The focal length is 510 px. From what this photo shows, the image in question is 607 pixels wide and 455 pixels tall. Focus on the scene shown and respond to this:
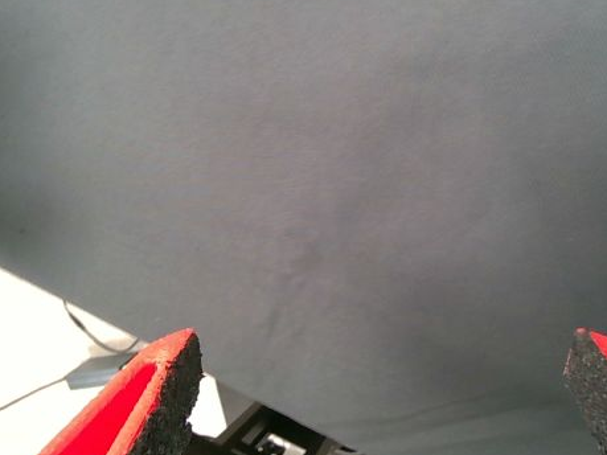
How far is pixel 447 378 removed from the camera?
0.643 feet

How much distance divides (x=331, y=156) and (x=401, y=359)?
85mm

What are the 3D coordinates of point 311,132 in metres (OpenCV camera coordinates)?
(0.003, -0.035, 0.189)

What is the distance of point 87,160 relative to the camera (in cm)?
23.2

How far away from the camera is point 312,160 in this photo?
19.2cm

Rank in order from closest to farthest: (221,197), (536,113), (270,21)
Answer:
(536,113), (270,21), (221,197)

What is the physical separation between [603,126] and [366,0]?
87mm

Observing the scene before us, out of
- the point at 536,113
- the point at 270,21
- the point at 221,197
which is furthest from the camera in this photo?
the point at 221,197

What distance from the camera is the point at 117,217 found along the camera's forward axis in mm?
233

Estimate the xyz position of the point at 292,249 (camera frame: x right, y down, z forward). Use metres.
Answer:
(-0.004, 0.009, 0.206)

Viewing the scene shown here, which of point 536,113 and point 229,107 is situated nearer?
point 536,113

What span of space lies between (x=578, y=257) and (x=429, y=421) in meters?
0.09

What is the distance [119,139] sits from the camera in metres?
0.22

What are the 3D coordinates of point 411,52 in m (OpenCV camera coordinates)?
(0.036, -0.059, 0.169)

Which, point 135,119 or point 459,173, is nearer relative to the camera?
point 459,173

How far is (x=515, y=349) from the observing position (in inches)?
7.21

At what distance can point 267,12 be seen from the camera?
0.602 feet

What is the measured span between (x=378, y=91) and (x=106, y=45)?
115 mm

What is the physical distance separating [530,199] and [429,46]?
61 millimetres

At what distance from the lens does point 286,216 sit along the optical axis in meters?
0.20

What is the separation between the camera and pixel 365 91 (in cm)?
17.8

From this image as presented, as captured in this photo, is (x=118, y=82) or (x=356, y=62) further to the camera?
(x=118, y=82)

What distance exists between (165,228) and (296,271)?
6.2cm
